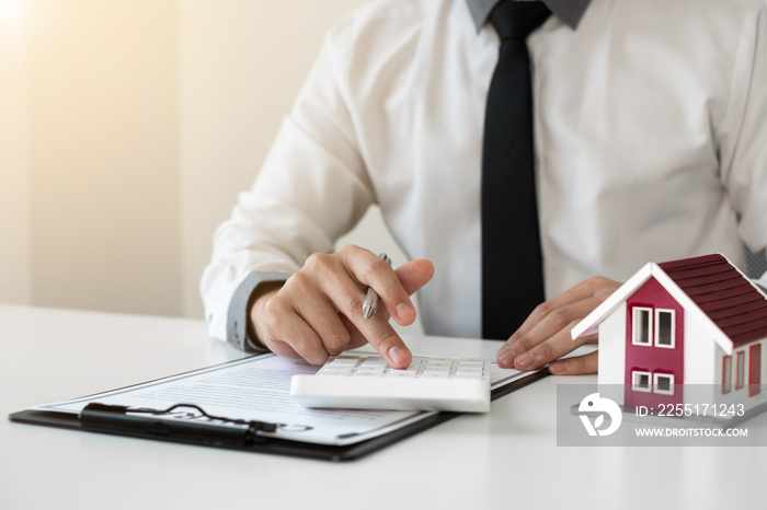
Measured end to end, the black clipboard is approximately 0.33 meters.
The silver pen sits 0.89 meters from the camera.
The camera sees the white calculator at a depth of 0.76 meters.
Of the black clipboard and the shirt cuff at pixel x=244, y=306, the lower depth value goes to the black clipboard.
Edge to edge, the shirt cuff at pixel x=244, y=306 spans 0.07 meters.
